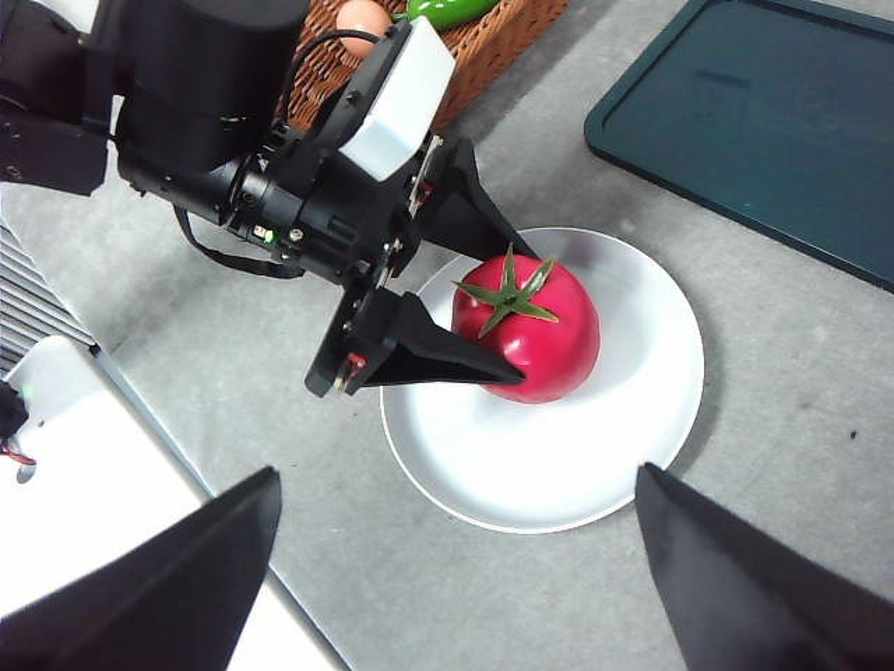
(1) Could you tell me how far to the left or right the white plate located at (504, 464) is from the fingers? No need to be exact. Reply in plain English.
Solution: Just about 26 mm right.
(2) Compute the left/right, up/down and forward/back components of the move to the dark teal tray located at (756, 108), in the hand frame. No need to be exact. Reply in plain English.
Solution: 187 mm right, 60 mm up and 316 mm forward to get there.
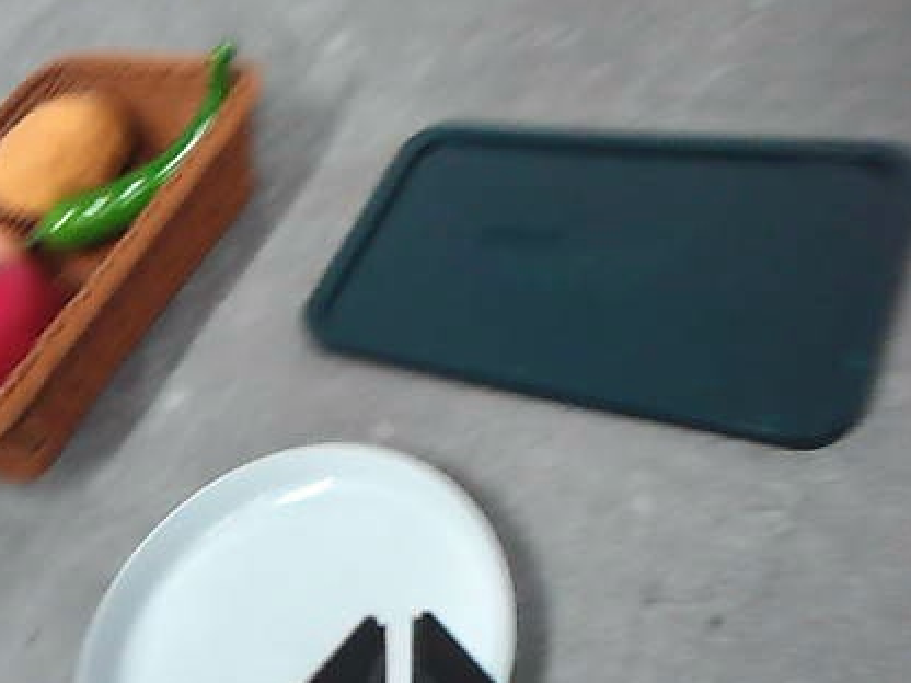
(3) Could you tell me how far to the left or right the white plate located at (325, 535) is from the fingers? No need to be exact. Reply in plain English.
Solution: Just about 30 mm left.
